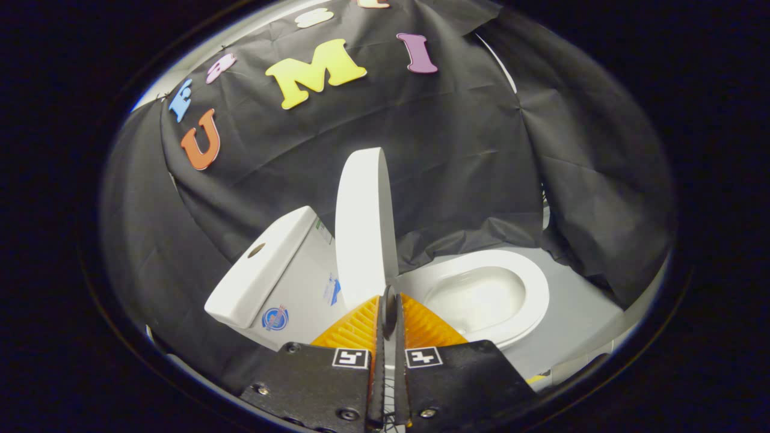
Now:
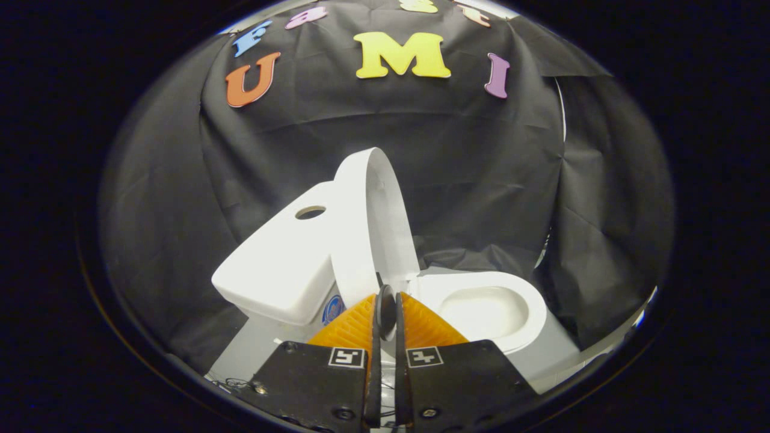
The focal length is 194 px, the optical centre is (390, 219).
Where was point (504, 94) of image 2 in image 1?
[433, 67]
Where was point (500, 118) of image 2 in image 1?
[440, 92]
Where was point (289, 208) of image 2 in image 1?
[252, 251]
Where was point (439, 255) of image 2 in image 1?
[440, 244]
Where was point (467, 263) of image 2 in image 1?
[470, 244]
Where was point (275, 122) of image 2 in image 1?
[240, 173]
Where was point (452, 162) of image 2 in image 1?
[410, 152]
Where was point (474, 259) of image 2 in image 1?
[477, 238]
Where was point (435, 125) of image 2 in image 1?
[376, 125]
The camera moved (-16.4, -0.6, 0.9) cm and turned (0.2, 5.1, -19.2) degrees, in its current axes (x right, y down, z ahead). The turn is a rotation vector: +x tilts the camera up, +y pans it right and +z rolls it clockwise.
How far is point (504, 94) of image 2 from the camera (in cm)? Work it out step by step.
Same point in image 1: (433, 67)
Lens distortion: too large to triangulate
Estimated depth ≈ 59.1 cm
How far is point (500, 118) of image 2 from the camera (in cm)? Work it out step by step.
Same point in image 1: (440, 92)
Lens distortion: too large to triangulate
Estimated depth ≈ 69.8 cm
